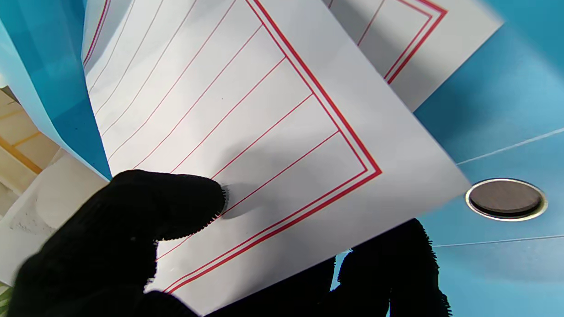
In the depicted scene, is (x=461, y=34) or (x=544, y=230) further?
(x=544, y=230)

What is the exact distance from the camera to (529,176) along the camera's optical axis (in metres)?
0.10

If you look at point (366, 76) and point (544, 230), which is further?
point (544, 230)

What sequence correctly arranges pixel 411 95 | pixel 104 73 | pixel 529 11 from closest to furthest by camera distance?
pixel 529 11, pixel 411 95, pixel 104 73

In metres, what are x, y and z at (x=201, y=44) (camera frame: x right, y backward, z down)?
(-0.037, -0.115, -0.052)

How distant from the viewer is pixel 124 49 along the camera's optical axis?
0.468 ft

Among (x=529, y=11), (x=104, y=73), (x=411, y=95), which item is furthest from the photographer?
(x=104, y=73)

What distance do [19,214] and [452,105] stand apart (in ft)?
1.72

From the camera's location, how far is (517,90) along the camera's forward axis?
3.38 inches

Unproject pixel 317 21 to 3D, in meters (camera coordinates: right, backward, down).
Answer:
(0.012, -0.090, -0.048)

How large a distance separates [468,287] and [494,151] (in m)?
0.13

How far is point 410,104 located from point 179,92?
108 mm

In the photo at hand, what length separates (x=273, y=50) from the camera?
0.10 m

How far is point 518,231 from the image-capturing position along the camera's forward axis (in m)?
0.12

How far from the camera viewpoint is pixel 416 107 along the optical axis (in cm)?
10.5

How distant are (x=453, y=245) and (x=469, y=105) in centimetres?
9.9

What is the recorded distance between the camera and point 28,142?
0.40 metres

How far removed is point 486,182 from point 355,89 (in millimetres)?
82

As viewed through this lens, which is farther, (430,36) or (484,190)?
(484,190)

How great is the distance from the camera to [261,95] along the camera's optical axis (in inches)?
4.07

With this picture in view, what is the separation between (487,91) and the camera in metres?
0.09

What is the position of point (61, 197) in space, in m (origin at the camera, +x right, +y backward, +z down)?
(-0.356, -0.386, 0.062)
